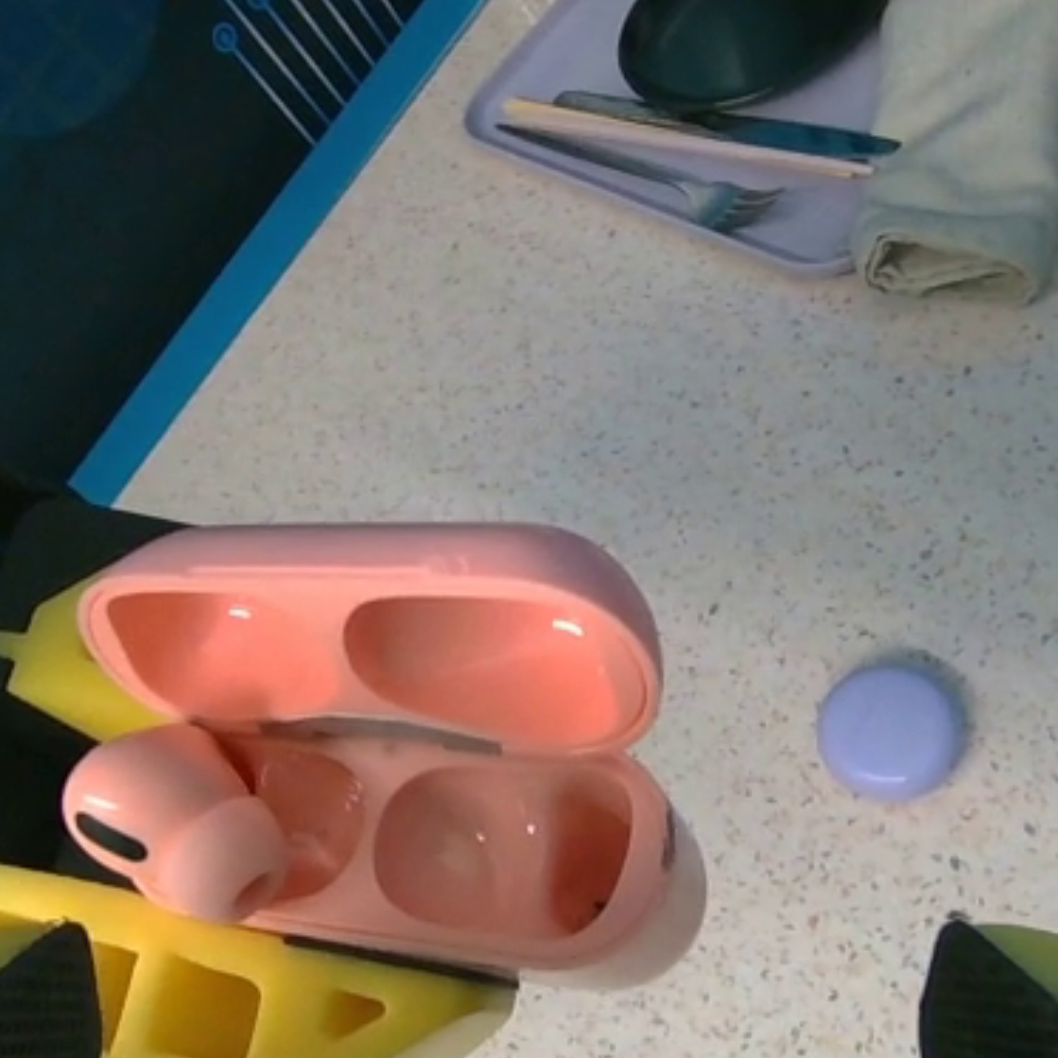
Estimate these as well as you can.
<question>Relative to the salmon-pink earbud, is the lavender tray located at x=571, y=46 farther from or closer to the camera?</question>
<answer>farther</answer>
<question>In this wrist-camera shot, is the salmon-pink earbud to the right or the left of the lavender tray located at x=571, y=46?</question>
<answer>left</answer>
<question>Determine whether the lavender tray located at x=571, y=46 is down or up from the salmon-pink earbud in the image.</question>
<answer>up</answer>
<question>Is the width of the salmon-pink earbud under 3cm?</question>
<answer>yep</answer>
